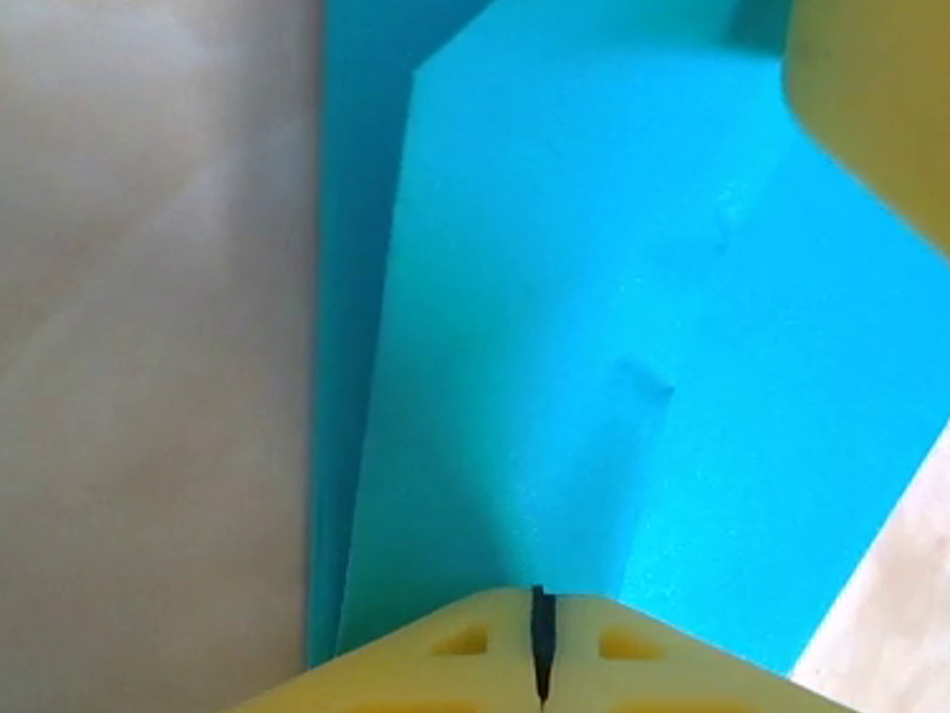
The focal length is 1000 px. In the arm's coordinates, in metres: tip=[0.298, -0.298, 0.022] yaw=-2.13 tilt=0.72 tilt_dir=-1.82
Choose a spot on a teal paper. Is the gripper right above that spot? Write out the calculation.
Teal paper: at (673, 365)
Spot straight below the gripper: (504, 617)
Error right in the image: about 0.020 m
Error up in the image: about 0.023 m
Image right, in the arm's axes = (cos(yaw), sin(yaw)) = (cos(-2.13), sin(-2.13)) = (-0.531, -0.848)
Image up, in the arm's axes = (-sin(yaw), cos(yaw)) = (0.848, -0.531)
Move = error right * image right + error up * image up = 0.020 * (-0.531, -0.848) + 0.023 * (0.848, -0.531) = (0.009, -0.029) m
Goal = tip + move = (0.298, -0.298) + (0.009, -0.029) = (0.307, -0.327) m
Length of the move = sqrt(0.009^2 + (-0.029)^2) = 0.030 m
Lined up (within 0.02 m)? 0.030 >= 0.02, so no
